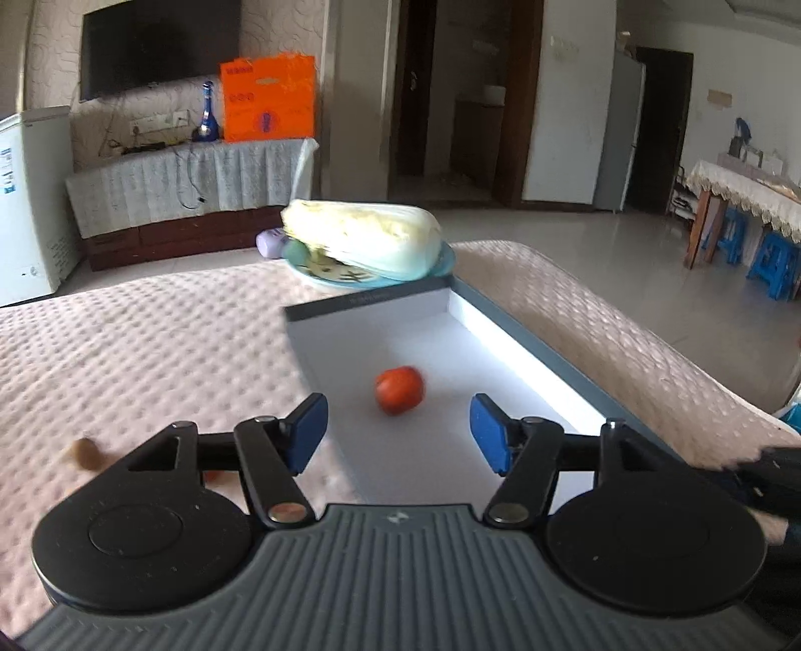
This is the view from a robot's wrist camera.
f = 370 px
How wide is the small red fruit from the gripper's point of view?

36 millimeters

Estimate how far from the lens the white tray is.

317 millimeters

Depth to the small red fruit, please.

251 millimeters

Find the real distance, not the image one, between the white tray at [506, 345] and the small red fruit at [399, 389].

117 millimeters

